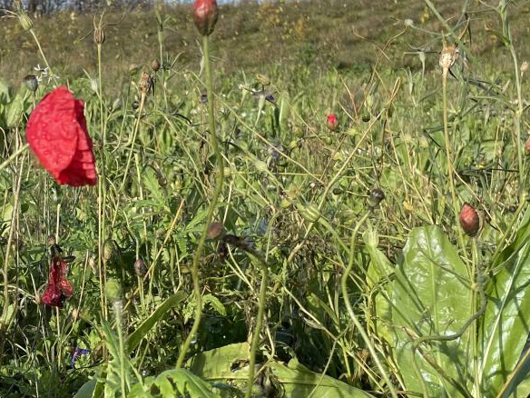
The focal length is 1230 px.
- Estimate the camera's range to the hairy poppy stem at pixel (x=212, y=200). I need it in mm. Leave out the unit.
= 610
